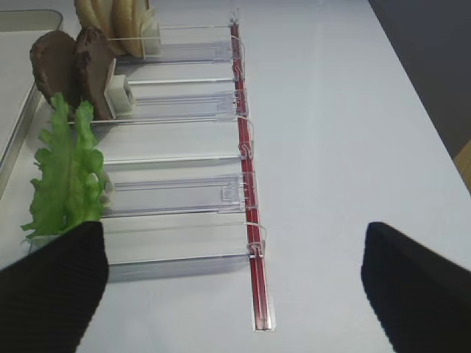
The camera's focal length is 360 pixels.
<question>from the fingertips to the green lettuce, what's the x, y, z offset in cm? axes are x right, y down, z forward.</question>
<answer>(-12.0, -0.4, 13.4)</answer>
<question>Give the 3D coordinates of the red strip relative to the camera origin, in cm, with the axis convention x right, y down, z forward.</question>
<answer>(1.7, 8.1, 29.3)</answer>
